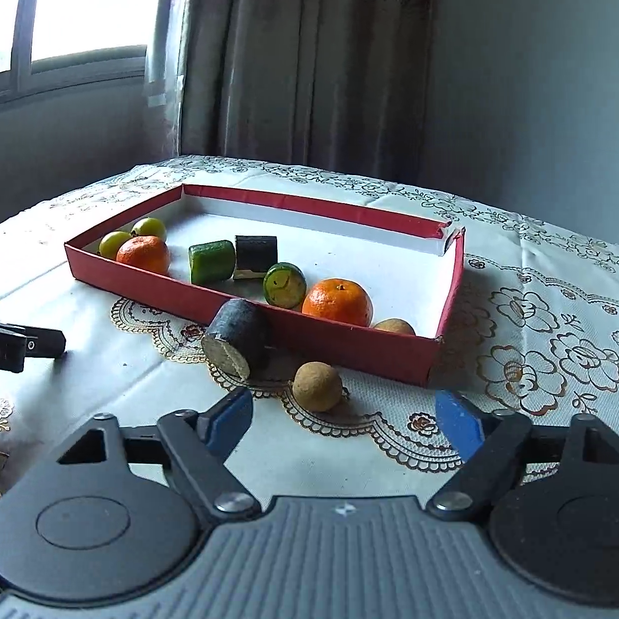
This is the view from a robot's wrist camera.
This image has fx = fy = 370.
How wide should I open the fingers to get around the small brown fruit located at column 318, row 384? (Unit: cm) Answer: Around 2.5 cm
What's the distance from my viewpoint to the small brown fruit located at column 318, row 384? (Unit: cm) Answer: Around 17.9 cm
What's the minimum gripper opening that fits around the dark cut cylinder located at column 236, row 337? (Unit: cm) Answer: Around 3.6 cm
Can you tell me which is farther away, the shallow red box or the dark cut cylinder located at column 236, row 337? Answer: The shallow red box
